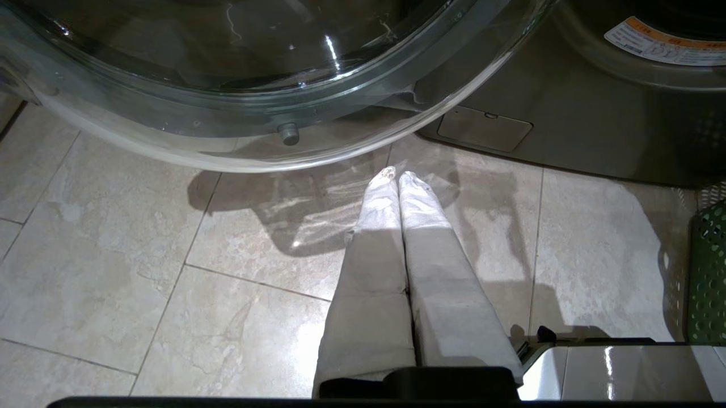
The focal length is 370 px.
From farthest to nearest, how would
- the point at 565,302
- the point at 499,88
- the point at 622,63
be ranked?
the point at 565,302 > the point at 499,88 > the point at 622,63

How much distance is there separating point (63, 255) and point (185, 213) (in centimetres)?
23.9

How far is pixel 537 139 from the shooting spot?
2.337 ft

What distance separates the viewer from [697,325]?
0.652 meters

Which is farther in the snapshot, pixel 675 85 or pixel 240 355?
pixel 240 355

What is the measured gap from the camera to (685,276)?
72.0 cm

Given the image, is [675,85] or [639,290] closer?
[675,85]

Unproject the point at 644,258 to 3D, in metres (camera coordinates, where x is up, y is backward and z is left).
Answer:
(-0.100, -0.734, -0.569)

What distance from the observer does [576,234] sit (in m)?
0.751

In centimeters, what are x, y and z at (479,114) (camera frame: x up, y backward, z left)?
(17.5, -68.7, -21.7)

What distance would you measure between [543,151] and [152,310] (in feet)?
2.673

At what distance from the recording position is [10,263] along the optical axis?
0.694 m

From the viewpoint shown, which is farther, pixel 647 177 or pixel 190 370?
pixel 647 177

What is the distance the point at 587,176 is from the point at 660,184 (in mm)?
151

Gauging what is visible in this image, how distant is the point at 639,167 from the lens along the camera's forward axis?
2.411 ft

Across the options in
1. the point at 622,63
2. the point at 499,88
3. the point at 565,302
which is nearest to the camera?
the point at 622,63

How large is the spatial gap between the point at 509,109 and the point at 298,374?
0.597 meters

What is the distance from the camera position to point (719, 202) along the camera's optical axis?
0.696 meters

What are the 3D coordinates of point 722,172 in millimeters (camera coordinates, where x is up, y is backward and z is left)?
(71, -713, -707)

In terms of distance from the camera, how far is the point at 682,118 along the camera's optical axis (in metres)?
0.586

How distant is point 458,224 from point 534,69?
319 millimetres

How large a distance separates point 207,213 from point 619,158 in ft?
2.694

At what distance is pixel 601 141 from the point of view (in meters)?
0.679
